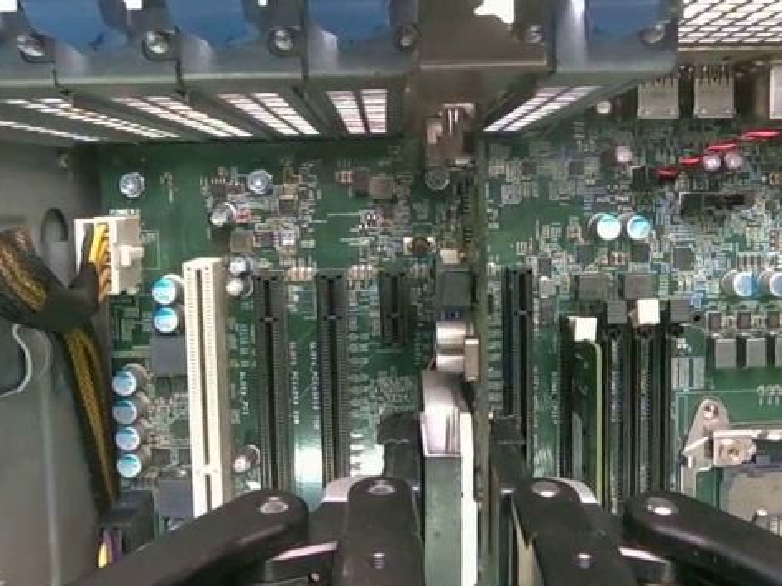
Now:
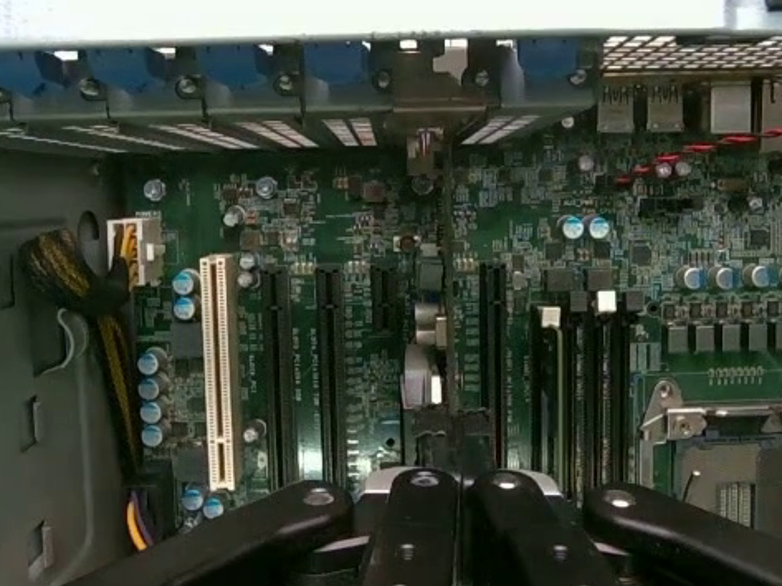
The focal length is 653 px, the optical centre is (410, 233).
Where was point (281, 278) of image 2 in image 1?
[277, 286]
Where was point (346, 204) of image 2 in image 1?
[350, 201]
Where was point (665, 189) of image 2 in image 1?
[710, 184]
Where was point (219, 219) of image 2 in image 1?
[205, 218]
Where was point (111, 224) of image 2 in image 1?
[80, 223]
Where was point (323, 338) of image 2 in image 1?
[324, 353]
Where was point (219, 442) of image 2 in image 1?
[205, 473]
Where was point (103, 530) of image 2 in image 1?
[70, 575]
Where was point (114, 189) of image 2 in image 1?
[87, 184]
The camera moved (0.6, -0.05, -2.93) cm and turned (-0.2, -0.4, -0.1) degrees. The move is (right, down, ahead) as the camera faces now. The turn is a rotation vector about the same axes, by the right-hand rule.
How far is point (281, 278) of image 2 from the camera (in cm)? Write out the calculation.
In image 1: (277, 286)
Lens distortion: small
Without the rotation = (277, 286) rotated by (0.2, 0.4, 0.1) degrees = (282, 283)
Shift in y = 283 - 278 = 5 px, too small to triangulate
Depth by eye ≈ 24.4 cm
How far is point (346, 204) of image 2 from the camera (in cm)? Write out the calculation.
In image 1: (350, 201)
Lens distortion: small
Without the rotation = (350, 201) rotated by (0.2, 0.4, 0.1) degrees = (355, 199)
Shift in x = 355 - 346 = 9 px, too small to triangulate
Depth by eye ≈ 24.6 cm
